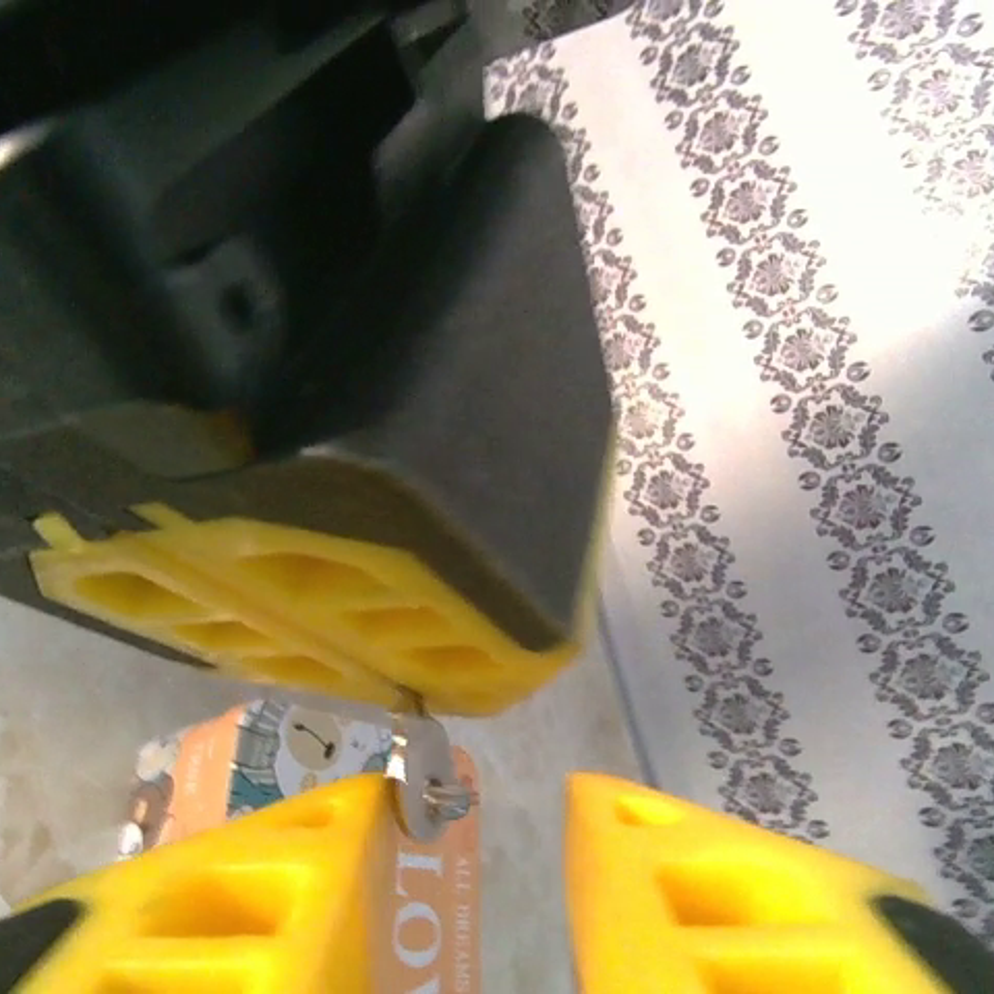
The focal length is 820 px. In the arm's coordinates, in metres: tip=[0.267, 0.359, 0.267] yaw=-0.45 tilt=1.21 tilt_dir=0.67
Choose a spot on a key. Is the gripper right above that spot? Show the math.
Key: at (417, 756)
Where the gripper would land: (432, 822)
Offset right in the image ≈ -0.003 m
Offset up in the image ≈ 0.007 m
Image right, in the arm's axes = (cos(yaw), sin(yaw)) = (cos(-0.45), sin(-0.45)) = (0.900, -0.435)
Image up, in the arm's axes = (-sin(yaw), cos(yaw)) = (0.435, 0.900)
Move = offset right · image right + offset up · image up = -0.003 · (0.900, -0.435) + 0.007 · (0.435, 0.900) = (0.000, 0.008) m
New position = tip + move = (0.267, 0.359) + (0.000, 0.008) = (0.267, 0.367) m
Distance to move = √(0.000² + 0.008²) = 0.008 m
Lined up (within 0.02 m)? 0.008 < 0.02, so yes
